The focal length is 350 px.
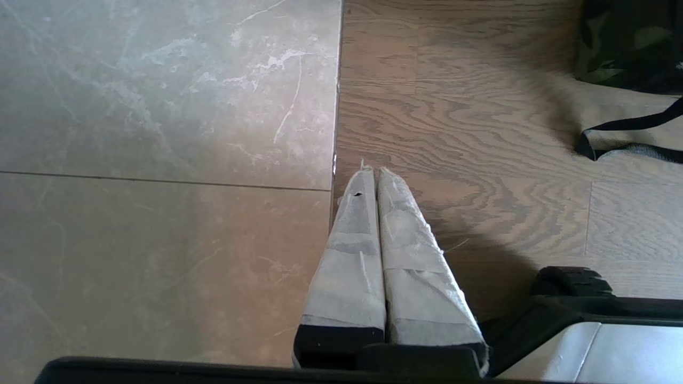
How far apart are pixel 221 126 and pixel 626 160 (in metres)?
0.698

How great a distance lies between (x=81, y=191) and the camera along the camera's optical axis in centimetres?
61.2

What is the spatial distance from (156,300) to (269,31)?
517mm

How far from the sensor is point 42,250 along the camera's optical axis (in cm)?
63.1

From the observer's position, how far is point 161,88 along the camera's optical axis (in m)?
0.594

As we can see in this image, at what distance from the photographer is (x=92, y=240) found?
61.9cm

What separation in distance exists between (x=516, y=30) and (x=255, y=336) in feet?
2.288

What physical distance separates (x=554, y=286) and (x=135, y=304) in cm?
71.4

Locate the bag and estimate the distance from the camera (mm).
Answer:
(630,48), 452 mm

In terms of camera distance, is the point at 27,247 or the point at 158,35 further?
the point at 27,247

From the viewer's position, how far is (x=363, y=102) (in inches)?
23.27

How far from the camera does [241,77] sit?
0.591 metres

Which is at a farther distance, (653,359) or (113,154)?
(113,154)

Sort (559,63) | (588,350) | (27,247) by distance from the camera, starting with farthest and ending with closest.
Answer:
(27,247) > (559,63) > (588,350)

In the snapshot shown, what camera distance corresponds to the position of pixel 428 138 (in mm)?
592

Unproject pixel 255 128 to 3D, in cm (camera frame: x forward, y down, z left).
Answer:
(59.4, -12.0, 15.2)

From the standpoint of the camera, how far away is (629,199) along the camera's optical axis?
0.588 metres

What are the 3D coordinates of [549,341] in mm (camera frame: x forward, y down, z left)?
(345, 145, -208)
